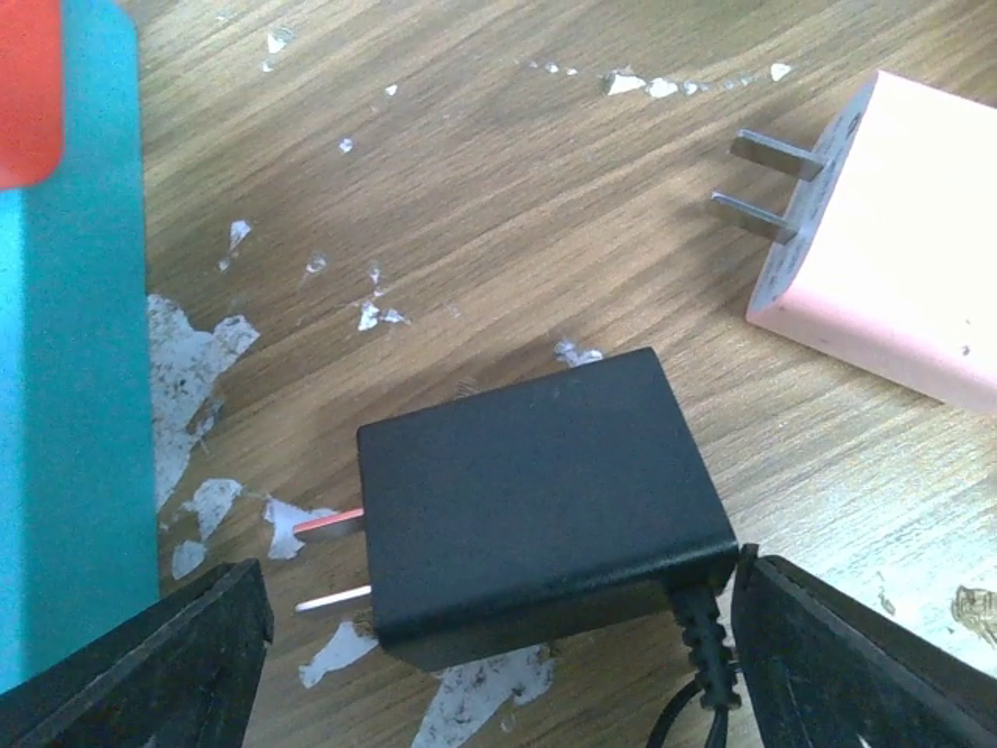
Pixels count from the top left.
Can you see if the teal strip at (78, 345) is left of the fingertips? yes
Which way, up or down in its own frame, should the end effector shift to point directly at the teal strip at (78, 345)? up
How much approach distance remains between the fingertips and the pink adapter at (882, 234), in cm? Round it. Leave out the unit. 2
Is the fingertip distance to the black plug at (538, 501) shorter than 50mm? yes
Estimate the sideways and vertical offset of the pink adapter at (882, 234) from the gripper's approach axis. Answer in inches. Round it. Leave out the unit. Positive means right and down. +2, -2
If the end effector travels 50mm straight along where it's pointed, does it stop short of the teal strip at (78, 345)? no
